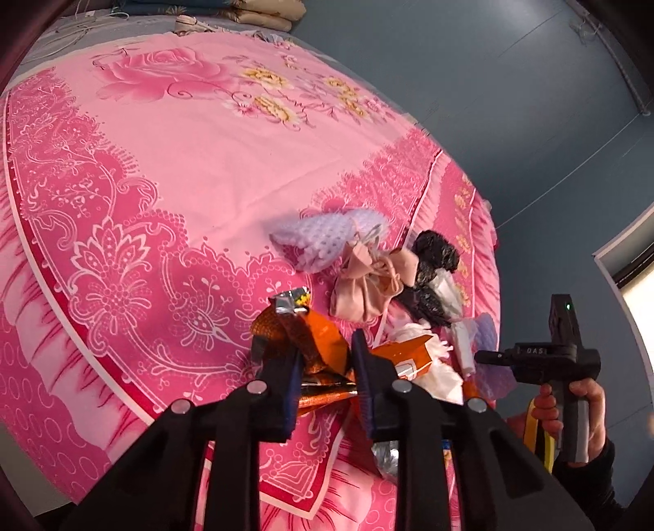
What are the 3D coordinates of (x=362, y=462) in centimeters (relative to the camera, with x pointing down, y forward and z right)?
(14.2, 15.4, 2.7)

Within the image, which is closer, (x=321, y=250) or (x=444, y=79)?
(x=321, y=250)

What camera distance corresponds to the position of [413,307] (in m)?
0.27

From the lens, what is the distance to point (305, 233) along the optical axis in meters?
0.20

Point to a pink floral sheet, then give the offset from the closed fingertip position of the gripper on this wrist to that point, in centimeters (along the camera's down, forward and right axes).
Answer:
(183, 172), offset (-13.5, 6.3, -13.6)

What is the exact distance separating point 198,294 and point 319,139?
1.105 ft

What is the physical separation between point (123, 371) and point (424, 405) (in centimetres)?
15.0

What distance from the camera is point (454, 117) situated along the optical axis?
1.18 metres

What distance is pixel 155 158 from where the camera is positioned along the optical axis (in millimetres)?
180

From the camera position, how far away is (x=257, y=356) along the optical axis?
12.1 centimetres

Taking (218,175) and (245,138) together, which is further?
(245,138)

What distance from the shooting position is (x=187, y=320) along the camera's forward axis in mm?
142

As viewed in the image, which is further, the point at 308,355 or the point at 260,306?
the point at 260,306

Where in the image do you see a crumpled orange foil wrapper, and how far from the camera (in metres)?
(315, 342), 0.104 metres

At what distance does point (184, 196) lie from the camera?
0.601 ft

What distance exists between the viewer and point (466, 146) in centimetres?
125.5

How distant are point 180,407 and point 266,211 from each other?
0.652 feet

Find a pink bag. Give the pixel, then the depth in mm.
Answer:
[364, 286], 203 mm

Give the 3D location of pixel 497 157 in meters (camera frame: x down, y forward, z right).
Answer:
(-0.764, 1.187, 1.079)

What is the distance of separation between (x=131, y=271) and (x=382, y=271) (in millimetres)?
186
